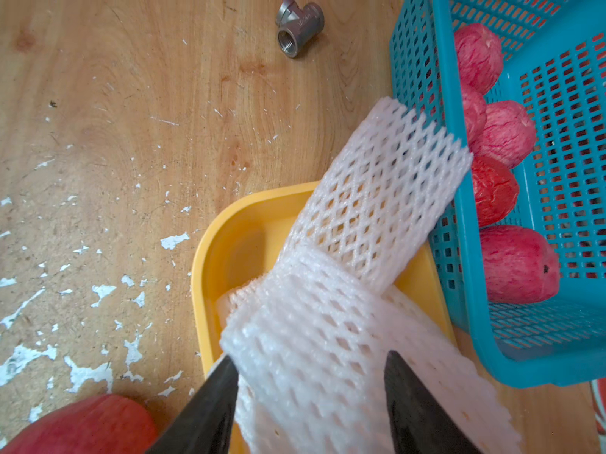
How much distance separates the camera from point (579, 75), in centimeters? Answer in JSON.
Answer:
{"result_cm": 27.8}
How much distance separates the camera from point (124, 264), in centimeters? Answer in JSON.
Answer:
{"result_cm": 19.4}
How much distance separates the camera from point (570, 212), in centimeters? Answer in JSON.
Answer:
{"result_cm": 28.6}
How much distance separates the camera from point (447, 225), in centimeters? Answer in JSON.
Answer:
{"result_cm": 18.2}
